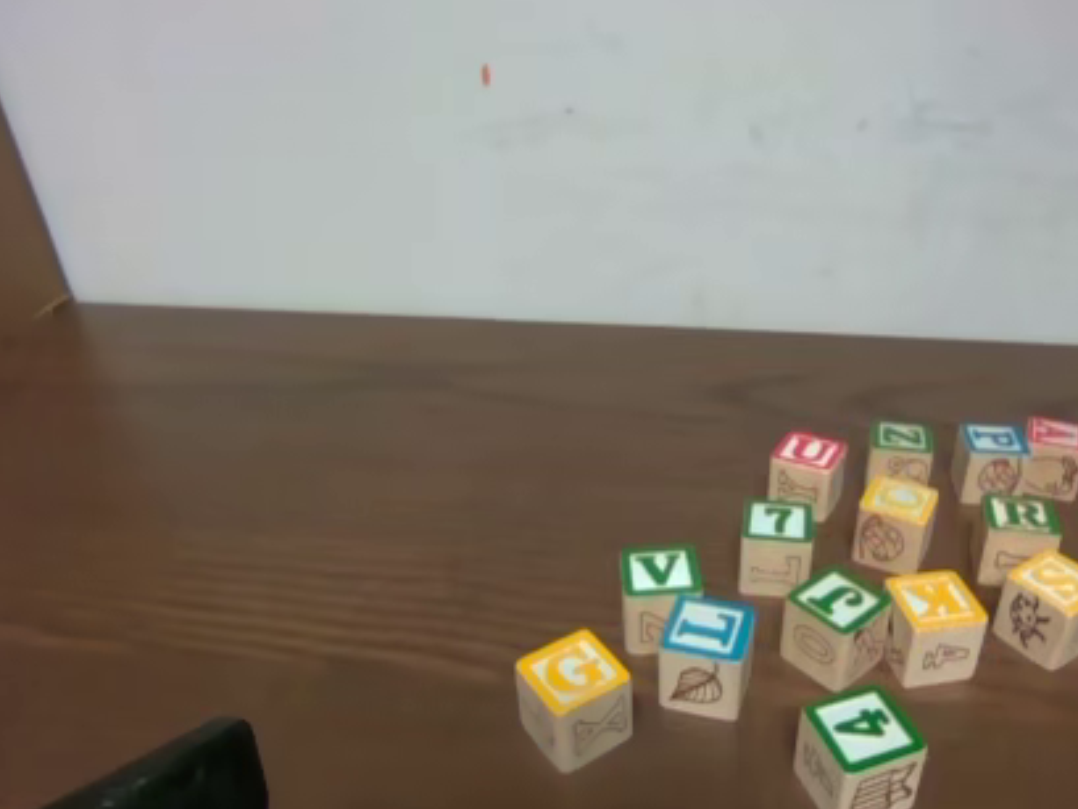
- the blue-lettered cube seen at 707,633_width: 33 millimeters
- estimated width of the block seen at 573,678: 42 millimeters
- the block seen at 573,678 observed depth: 289 millimeters
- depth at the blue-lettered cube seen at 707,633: 307 millimeters
